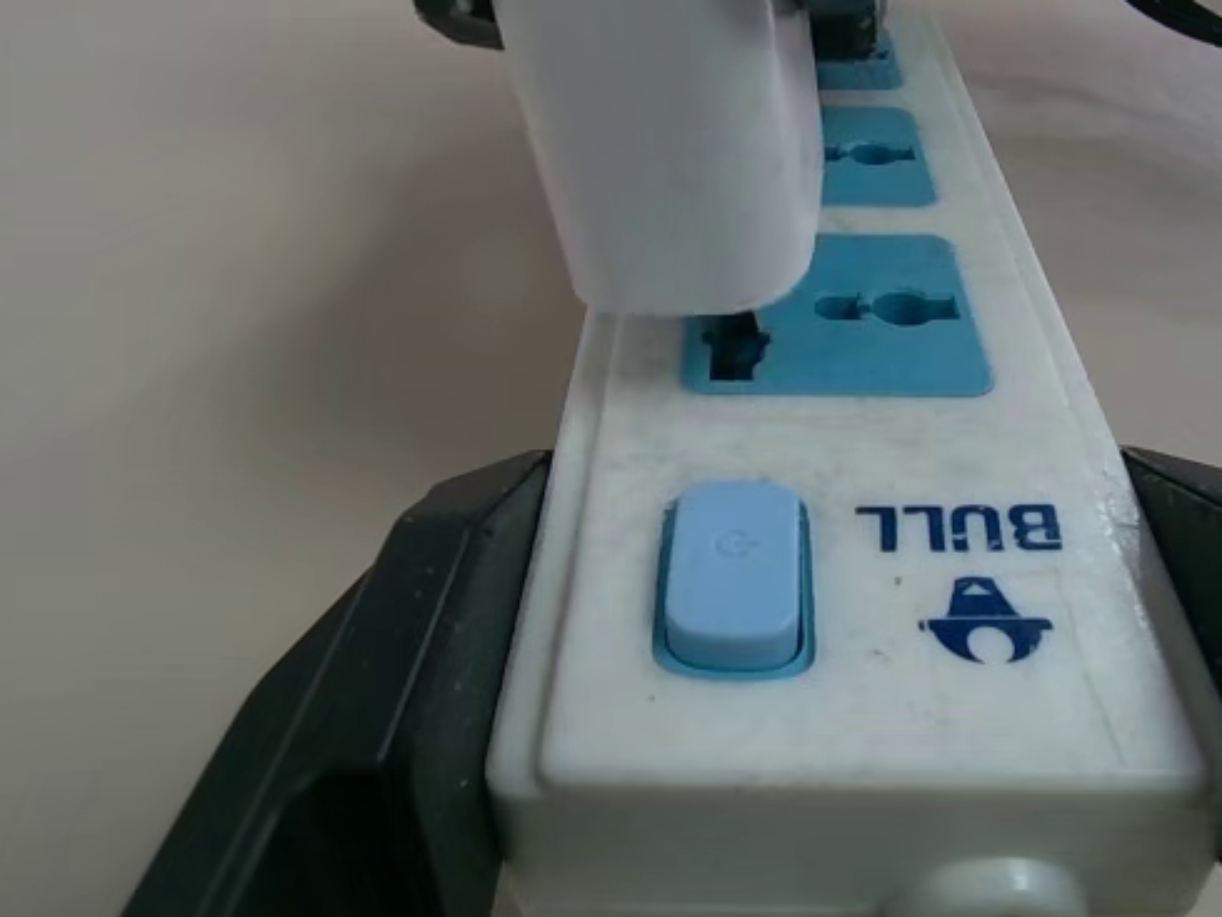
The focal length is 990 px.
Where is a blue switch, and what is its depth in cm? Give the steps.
Position in the image: (738, 565)
Opposite edges: (660, 579), (808, 579)
Size in the image = 808 - 660 = 148 px
Actual size ≈ 1.2 cm
Distance from the camera = focal length * actual size / size in the image = 990 * 1.2 / 148 = 8.0 cm
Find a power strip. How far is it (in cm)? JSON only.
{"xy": [998, 740], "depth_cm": 7.3}
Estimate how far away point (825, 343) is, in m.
0.111
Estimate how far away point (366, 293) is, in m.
0.177
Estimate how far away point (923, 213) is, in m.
0.135
